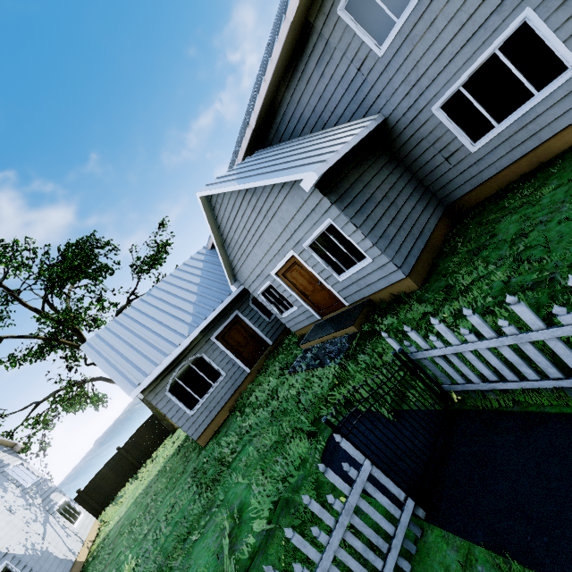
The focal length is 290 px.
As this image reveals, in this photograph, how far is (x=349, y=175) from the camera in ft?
21.6

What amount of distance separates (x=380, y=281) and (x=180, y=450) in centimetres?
1320

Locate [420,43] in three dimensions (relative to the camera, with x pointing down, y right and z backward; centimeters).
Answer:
(-499, 277, -589)

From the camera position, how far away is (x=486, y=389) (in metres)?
3.12

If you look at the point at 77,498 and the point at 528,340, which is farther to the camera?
the point at 77,498

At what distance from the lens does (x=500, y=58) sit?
539cm

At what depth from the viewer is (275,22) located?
9625mm

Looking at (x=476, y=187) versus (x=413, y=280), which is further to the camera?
(x=476, y=187)

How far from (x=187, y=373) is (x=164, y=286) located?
17.2 feet

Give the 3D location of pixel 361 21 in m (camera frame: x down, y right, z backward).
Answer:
(-5.77, 1.65, -6.25)

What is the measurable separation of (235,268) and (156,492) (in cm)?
955

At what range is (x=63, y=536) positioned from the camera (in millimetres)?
12570

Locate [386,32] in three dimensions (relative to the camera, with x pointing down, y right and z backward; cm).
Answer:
(-542, 215, -612)

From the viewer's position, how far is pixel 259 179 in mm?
6625

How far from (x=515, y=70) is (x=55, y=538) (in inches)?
846

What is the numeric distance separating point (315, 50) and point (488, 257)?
251 inches

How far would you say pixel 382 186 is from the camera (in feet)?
22.8

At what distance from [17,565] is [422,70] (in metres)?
18.7

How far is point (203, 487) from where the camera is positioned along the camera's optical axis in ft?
24.3

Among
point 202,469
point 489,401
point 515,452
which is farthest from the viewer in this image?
point 202,469

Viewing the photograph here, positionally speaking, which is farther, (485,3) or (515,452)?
(485,3)

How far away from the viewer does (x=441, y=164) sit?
7.12 meters

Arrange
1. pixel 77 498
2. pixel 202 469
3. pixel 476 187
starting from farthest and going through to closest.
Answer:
pixel 77 498, pixel 202 469, pixel 476 187
